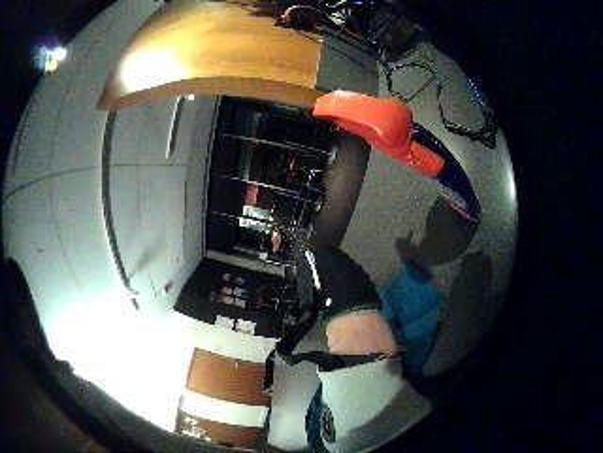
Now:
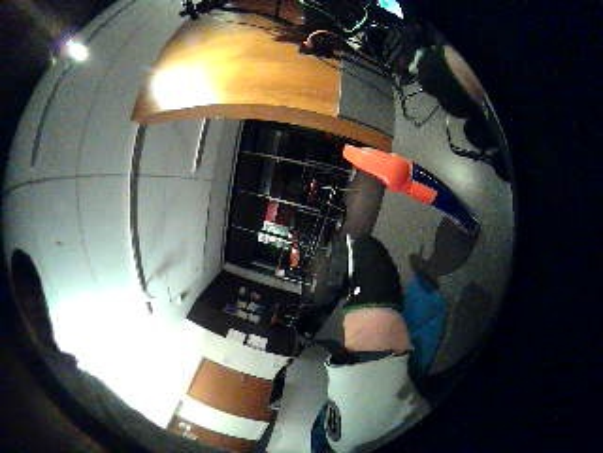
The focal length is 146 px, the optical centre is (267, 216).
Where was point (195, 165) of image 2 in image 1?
[168, 150]
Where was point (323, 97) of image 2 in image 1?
[299, 68]
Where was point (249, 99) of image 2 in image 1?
[222, 72]
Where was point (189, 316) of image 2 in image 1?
[175, 307]
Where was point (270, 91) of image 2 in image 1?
[244, 64]
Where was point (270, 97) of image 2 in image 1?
[244, 69]
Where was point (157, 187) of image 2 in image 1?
[130, 178]
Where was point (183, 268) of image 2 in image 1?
[165, 260]
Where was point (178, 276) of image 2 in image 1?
[160, 268]
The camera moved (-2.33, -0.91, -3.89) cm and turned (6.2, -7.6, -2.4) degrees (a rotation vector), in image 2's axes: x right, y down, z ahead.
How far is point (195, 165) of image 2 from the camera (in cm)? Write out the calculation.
Same point in image 1: (168, 150)
Lens distortion: too large to triangulate
Depth ≈ 227.7 cm
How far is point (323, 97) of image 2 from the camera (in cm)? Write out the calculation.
Same point in image 1: (299, 68)
Lens distortion: too large to triangulate
Depth ≈ 38.4 cm
